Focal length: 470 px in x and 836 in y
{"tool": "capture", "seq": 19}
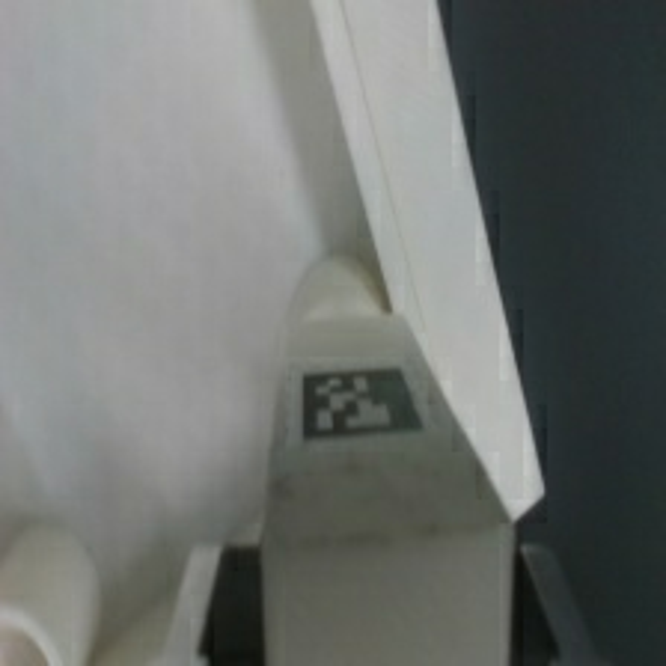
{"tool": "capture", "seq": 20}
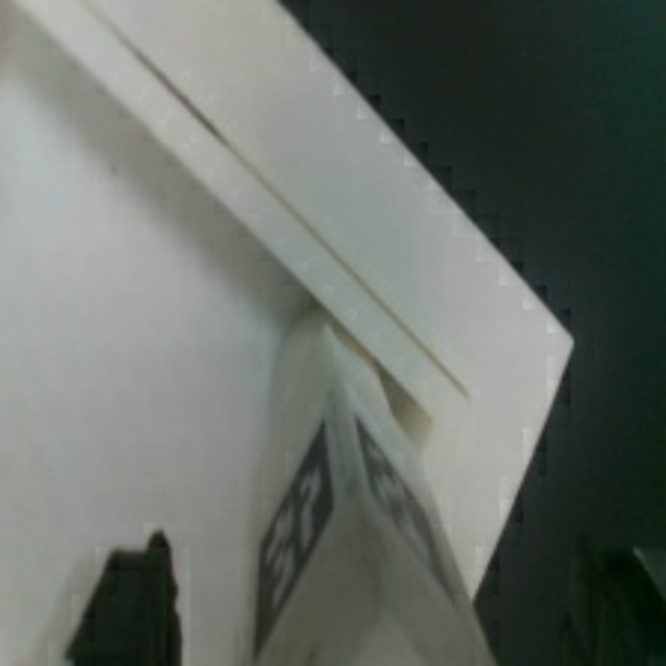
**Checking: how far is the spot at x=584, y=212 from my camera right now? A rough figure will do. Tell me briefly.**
The spot at x=584, y=212 lies at roughly 6in from the camera.

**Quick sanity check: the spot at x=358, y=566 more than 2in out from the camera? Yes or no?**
yes

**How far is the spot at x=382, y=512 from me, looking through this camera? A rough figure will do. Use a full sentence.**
The z-distance from the camera to the spot at x=382, y=512 is 3in.

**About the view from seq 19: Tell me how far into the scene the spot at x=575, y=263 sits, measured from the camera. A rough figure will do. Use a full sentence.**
From where the picture was taken, the spot at x=575, y=263 is about 6in away.

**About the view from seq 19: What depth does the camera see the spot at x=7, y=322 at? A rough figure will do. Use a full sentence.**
The distance from the camera to the spot at x=7, y=322 comes out to 6in.

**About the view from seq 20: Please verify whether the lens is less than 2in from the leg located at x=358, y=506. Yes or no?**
no

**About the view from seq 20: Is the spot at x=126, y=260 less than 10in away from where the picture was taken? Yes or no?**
yes

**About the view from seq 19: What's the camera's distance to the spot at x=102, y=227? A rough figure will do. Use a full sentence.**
The distance from the camera to the spot at x=102, y=227 comes out to 6in.

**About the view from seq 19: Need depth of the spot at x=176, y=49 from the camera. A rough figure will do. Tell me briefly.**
The scene depth at the spot at x=176, y=49 is 5in.

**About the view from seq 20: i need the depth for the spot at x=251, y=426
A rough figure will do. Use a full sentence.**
The z-distance from the camera to the spot at x=251, y=426 is 6in.

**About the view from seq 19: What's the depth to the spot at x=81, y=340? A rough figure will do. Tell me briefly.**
From the lens, the spot at x=81, y=340 is about 6in away.

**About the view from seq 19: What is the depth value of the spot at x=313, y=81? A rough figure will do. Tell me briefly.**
The scene depth at the spot at x=313, y=81 is 6in.

